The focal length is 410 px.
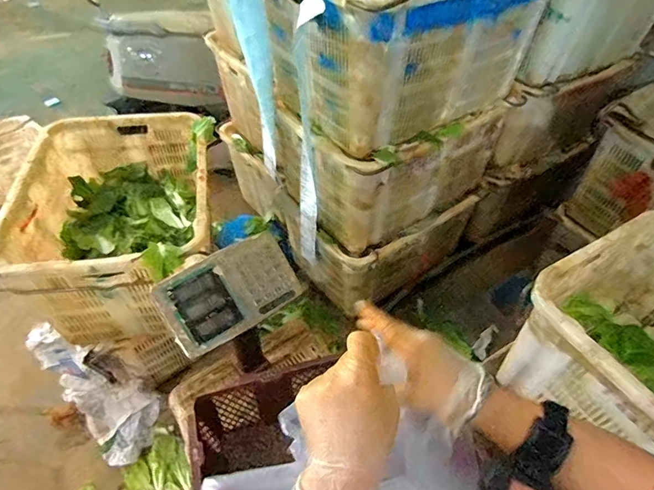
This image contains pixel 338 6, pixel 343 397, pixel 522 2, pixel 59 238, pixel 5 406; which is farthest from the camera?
pixel 5 406

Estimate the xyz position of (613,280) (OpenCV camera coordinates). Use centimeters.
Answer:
(72.1, 9.1, 99.7)

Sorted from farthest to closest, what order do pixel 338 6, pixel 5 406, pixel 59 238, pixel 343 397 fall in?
pixel 5 406, pixel 59 238, pixel 338 6, pixel 343 397

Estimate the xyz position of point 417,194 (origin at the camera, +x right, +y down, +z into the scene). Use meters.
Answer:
(0.269, -0.146, 1.216)

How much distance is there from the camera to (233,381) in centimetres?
101.7

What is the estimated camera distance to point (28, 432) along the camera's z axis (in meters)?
1.300

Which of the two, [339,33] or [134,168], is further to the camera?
[134,168]

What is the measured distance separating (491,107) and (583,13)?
13.88 inches

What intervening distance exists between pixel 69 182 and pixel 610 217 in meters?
1.682

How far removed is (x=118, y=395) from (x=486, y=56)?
1.422 metres

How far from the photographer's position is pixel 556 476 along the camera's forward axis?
0.351 meters

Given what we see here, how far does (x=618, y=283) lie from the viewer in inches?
39.08

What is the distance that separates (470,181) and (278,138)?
673 mm

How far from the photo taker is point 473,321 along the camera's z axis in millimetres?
1585

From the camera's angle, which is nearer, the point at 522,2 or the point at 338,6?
the point at 338,6

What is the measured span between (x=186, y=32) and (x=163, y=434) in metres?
1.627

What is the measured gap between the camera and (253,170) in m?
1.614

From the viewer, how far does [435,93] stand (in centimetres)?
98.8

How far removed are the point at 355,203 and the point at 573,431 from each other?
0.801m

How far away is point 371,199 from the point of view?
109.2cm

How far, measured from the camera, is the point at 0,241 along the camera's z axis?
3.116ft

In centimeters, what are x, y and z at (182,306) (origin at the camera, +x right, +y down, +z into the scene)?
(-24.4, 10.6, 70.4)
